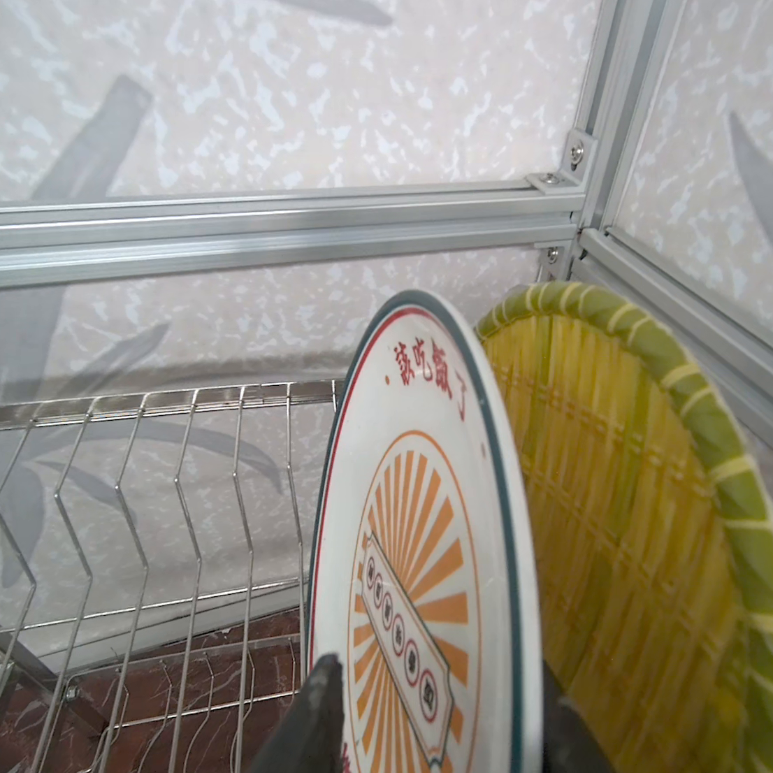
[request] which way from the dish rack near (x=80, y=539) are the jaws in the image, right or left?
[reply] right
[request] To get to the dish rack near (x=80, y=539), must the white orange-sunburst plate near (x=424, y=592) move right or left in the picture?
[reply] left
[request] Moving 44 cm along the pointing direction, do the gripper's fingertips overshoot the dish rack near (x=80, y=539)? Answer yes or no.
[reply] yes
